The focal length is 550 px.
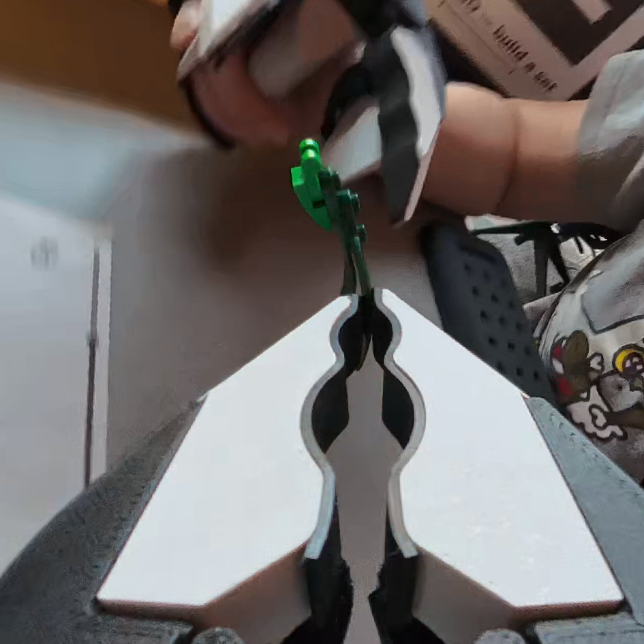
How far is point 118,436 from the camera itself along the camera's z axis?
216 mm

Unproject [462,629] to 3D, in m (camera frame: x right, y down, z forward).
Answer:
(0.018, 0.039, 0.066)

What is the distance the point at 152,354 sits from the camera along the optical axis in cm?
24.1

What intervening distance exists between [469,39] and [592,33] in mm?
120

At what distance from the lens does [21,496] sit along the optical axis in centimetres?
18.6

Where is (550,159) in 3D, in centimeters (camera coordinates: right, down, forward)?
(18.7, -13.0, 43.4)

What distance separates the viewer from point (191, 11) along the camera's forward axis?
251 millimetres

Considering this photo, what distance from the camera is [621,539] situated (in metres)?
0.07

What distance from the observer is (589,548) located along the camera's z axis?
6.6 cm

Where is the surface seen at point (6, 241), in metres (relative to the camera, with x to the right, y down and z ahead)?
(-0.120, -0.030, 0.227)

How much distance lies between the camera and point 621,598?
0.197ft

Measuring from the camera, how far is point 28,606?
0.07 meters

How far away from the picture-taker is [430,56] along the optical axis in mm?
238
